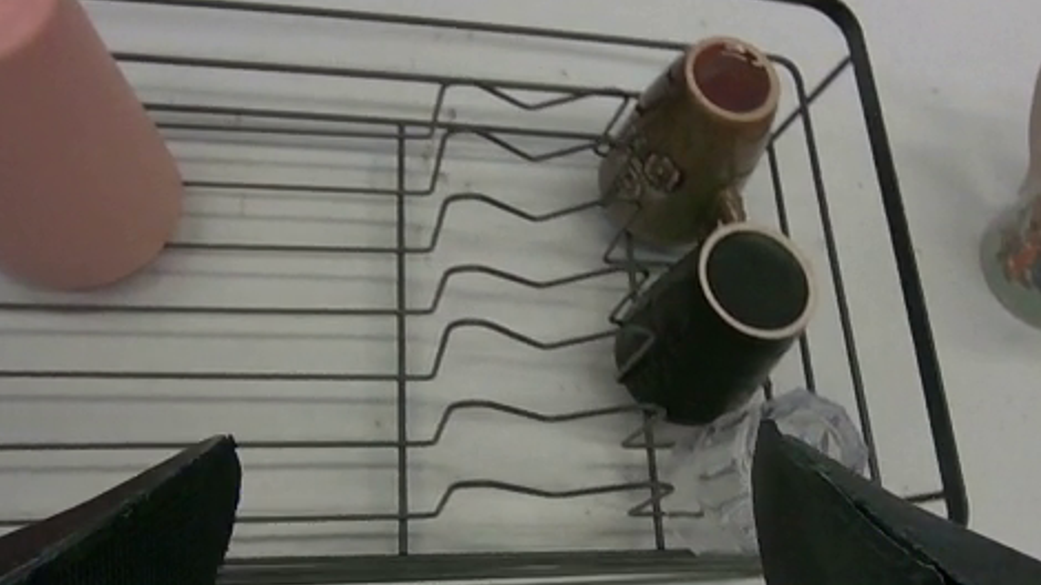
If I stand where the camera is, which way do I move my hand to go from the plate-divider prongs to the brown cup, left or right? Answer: right
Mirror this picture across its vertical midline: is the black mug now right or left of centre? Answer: left
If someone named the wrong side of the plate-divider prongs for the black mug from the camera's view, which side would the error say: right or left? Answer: left
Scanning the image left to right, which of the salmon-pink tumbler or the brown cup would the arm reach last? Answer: the brown cup
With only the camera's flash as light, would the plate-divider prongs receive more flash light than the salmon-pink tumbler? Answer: no
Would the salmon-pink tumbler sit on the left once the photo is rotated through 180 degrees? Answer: no
